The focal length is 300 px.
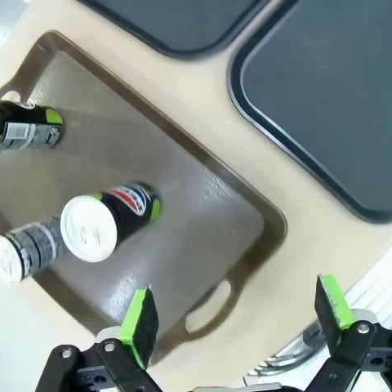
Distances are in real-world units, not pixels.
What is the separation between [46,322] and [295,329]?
377mm

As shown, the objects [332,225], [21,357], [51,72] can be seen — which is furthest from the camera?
[21,357]

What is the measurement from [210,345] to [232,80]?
324 millimetres

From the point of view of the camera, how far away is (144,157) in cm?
32.7

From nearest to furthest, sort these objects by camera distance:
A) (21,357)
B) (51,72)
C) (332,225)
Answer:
(332,225), (51,72), (21,357)

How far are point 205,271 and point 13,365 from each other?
1.597 feet

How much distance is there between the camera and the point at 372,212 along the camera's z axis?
0.290 m

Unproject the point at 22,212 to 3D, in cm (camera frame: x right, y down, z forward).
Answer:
(-24.8, 2.2, 37.4)

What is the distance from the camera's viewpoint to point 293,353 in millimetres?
460

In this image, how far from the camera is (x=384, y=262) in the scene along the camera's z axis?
1.432ft

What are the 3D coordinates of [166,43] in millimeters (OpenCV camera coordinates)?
(-35, -171, 303)

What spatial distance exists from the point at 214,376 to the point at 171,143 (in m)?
0.321

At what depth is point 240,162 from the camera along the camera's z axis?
31.2 cm

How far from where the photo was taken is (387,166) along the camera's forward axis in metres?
0.279

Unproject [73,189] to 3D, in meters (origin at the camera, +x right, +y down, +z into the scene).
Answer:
(-0.154, -0.009, 0.351)

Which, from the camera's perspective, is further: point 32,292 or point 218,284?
point 32,292

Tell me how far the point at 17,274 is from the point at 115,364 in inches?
8.29

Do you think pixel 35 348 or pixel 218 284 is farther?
pixel 35 348

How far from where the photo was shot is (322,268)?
0.313 metres

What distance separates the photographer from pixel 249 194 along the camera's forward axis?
31.3 cm

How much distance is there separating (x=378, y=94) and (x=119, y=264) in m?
0.366

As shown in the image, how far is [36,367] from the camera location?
439 mm

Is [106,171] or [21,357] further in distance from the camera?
[21,357]
